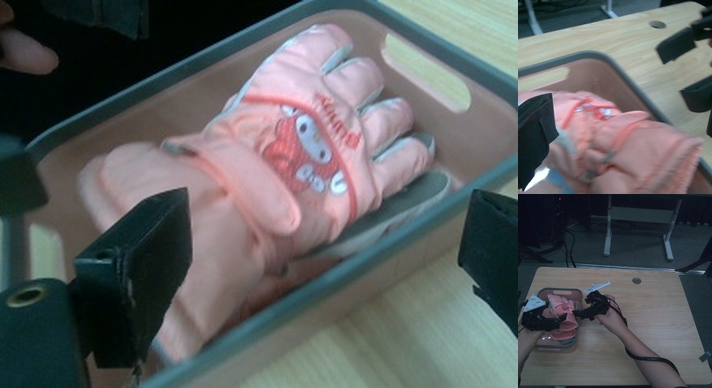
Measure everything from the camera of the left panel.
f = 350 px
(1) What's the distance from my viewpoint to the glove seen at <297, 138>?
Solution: 16.8 centimeters
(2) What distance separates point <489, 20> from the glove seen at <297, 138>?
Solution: 29.3 centimeters
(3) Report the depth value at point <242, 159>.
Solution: 14.8 centimeters
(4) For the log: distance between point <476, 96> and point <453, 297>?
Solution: 11.6 centimeters
